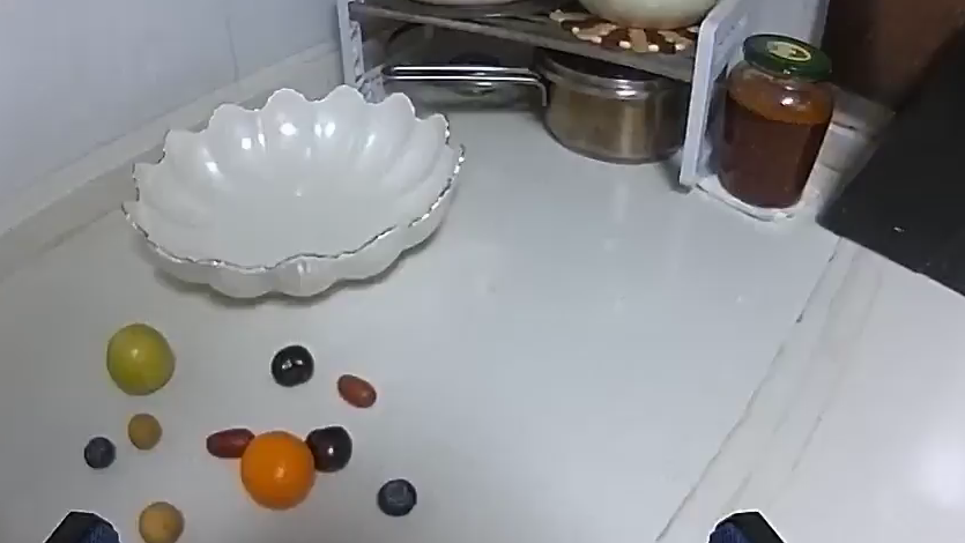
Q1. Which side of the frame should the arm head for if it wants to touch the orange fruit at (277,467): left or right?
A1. left

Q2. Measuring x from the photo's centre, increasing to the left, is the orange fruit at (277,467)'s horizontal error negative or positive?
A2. positive

